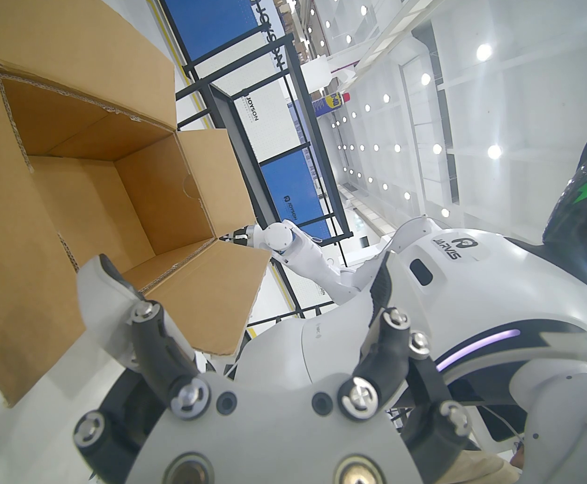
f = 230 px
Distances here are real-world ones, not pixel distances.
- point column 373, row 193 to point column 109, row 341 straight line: 285.5 inches.
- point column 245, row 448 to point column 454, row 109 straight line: 224.9 inches.
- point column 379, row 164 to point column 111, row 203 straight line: 268.5 inches.
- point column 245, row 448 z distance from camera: 1.8 inches.
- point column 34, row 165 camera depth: 10.7 inches.
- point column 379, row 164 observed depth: 248.4 inches.
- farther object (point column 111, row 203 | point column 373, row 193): Point column 373, row 193.
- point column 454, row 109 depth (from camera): 165.2 inches.
